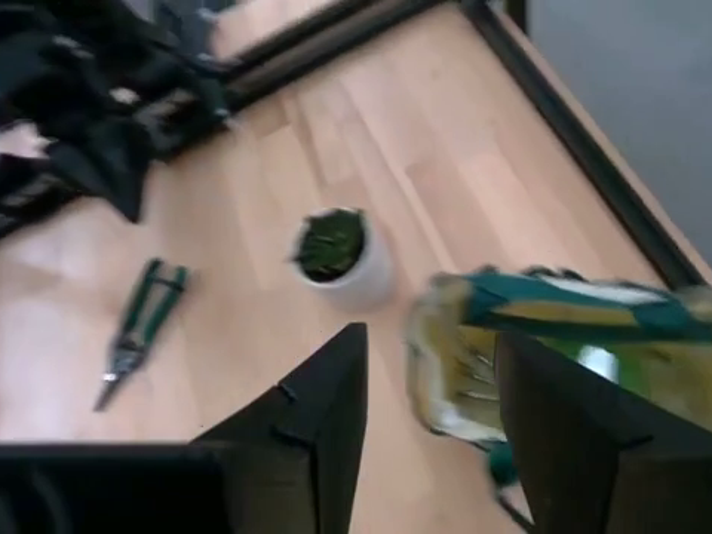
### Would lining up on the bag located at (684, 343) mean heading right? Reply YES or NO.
YES

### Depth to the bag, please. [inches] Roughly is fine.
9 inches

